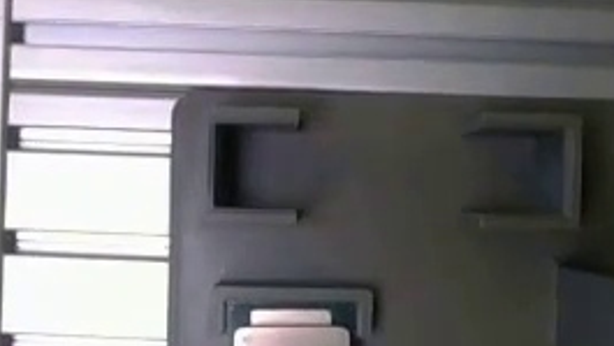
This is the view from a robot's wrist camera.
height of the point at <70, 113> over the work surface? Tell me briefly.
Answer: Its height is 0.0 centimeters.
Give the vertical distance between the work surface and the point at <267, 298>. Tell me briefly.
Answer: It's 1.8 centimeters up.
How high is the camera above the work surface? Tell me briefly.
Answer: It's 34.7 centimeters up.
